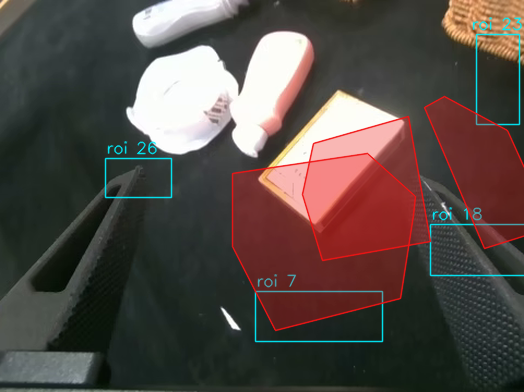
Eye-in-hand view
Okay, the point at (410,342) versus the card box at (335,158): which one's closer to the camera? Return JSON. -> {"estimate": "point at (410,342)"}
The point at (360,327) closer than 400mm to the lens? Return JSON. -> {"estimate": true}
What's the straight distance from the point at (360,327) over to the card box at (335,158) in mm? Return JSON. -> {"estimate_mm": 115}
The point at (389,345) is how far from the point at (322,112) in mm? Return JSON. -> {"estimate_mm": 170}
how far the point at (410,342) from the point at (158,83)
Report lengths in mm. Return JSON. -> {"estimate_mm": 306}
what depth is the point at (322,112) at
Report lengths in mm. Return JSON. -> {"estimate_mm": 278}
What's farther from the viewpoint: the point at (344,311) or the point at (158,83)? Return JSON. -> {"estimate": "point at (158,83)"}
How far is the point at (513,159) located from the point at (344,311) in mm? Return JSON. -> {"estimate_mm": 144}
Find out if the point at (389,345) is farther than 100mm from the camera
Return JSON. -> {"estimate": true}
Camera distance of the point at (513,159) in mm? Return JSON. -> {"estimate_mm": 228}
